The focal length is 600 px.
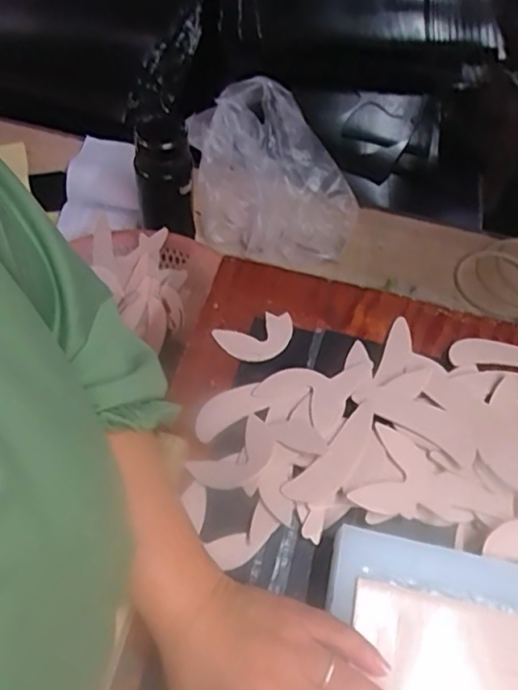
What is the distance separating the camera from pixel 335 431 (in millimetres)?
470

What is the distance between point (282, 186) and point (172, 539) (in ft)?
2.254

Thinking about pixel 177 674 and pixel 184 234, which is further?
pixel 184 234

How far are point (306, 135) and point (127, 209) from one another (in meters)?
0.297

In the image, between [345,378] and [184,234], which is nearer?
[345,378]

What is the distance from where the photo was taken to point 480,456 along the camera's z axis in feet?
1.480

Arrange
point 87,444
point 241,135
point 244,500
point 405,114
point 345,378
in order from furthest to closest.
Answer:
point 405,114 > point 241,135 > point 345,378 > point 244,500 > point 87,444

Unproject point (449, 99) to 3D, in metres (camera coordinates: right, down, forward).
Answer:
(0.430, -0.553, 1.349)

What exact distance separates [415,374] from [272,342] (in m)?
0.124

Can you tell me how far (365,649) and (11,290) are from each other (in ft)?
0.937

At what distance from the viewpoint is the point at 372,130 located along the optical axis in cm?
131.1

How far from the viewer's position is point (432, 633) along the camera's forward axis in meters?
0.371

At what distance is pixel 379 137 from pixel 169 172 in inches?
26.97

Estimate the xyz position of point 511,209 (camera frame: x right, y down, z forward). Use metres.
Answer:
(0.605, -0.323, 1.435)

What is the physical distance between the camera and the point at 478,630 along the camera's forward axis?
0.375 meters

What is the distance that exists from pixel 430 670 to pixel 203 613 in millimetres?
140

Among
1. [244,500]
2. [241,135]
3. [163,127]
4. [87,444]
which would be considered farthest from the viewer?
[241,135]

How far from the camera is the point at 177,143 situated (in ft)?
2.409

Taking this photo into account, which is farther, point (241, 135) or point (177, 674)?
point (241, 135)

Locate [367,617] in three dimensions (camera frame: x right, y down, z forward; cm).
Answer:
(6.7, 16.9, 37.0)

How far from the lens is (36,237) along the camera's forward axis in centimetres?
34.9

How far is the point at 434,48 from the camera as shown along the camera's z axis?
4.274 ft

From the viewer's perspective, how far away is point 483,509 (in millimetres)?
436
